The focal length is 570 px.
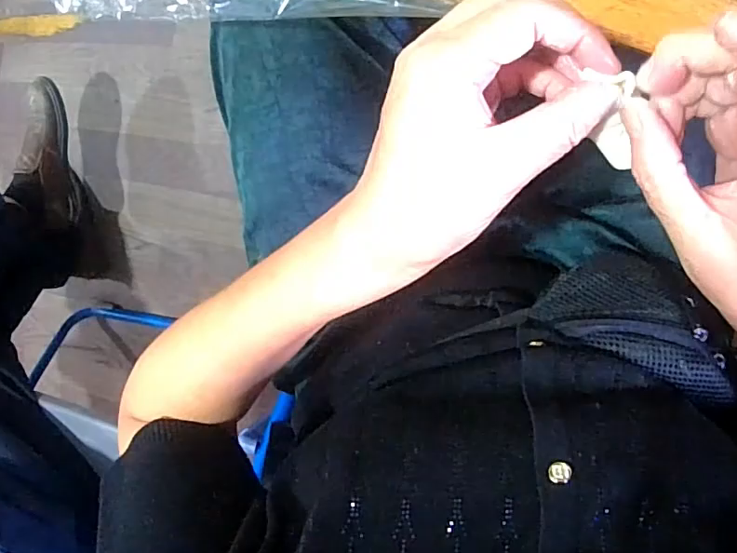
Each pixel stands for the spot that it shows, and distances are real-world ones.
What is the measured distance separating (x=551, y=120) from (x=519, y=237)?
227 mm

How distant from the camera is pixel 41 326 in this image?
1145 millimetres

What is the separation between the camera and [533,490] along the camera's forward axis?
240 mm

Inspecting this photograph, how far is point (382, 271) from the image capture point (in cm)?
23.3

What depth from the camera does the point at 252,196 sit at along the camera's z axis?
1.390 feet

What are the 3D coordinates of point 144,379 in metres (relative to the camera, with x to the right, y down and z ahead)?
(-0.137, 0.061, 0.326)

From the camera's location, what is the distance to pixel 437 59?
0.618ft

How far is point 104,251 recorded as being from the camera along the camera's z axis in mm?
1044

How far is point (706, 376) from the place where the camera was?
1.016ft

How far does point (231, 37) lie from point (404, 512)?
33.1 centimetres

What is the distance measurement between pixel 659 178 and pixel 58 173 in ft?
3.18

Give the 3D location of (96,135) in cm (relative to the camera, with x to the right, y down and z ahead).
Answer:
(-54.7, -29.0, 103.7)

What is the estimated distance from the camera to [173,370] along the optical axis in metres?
0.31

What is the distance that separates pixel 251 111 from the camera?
39.3cm

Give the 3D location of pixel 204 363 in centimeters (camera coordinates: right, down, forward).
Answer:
(-8.8, 4.5, 29.5)
